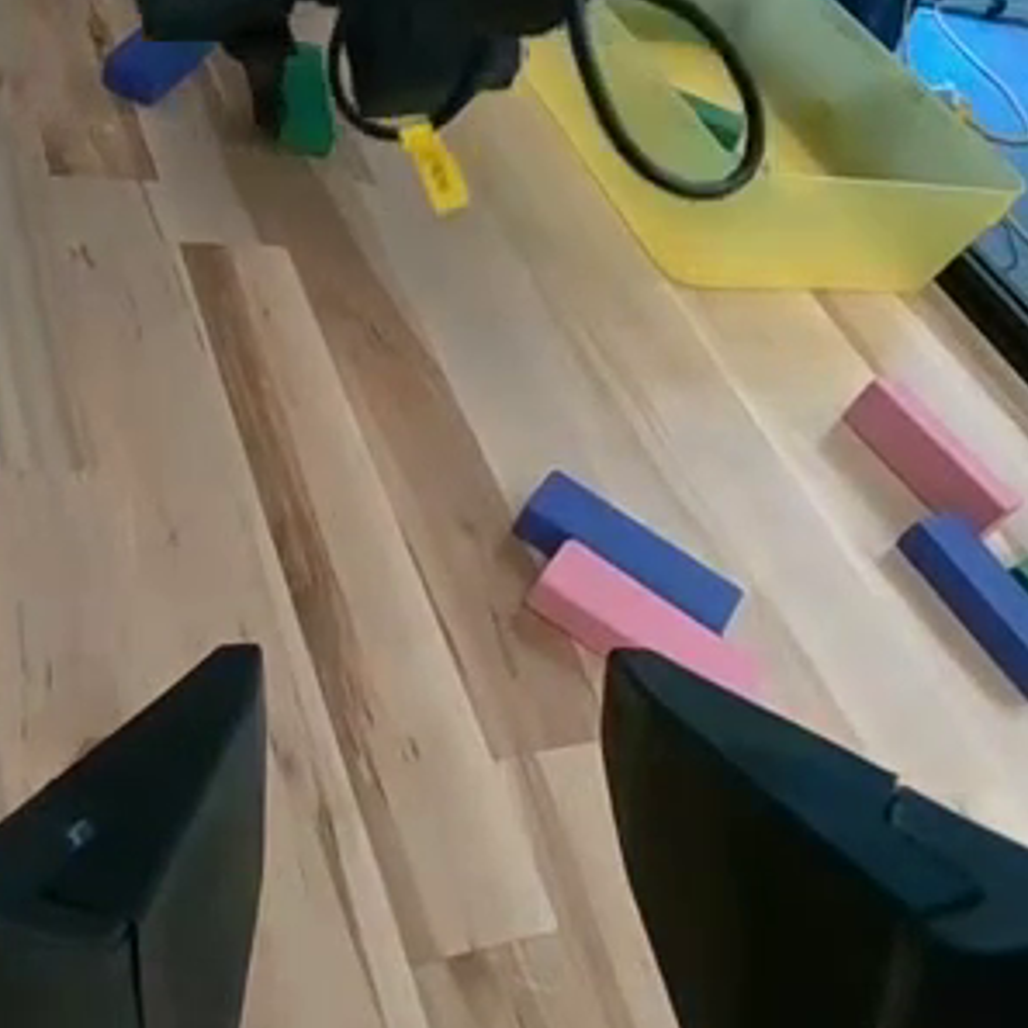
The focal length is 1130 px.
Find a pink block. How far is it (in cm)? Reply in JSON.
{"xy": [894, 424], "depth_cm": 46.3}
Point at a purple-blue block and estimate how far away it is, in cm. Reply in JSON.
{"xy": [1002, 614], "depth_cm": 40.6}
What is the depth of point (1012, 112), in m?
3.557
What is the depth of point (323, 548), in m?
0.354
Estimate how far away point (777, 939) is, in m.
0.074
